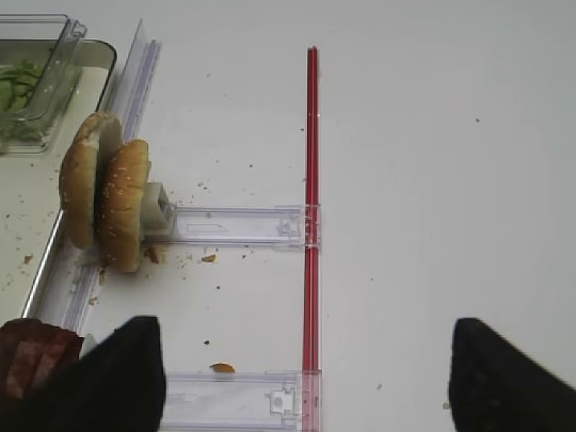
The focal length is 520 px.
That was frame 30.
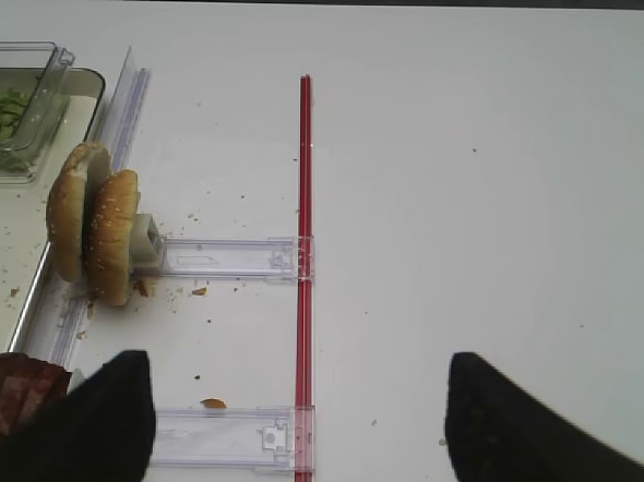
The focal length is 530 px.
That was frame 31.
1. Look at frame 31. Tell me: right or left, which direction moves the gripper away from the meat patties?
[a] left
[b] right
b
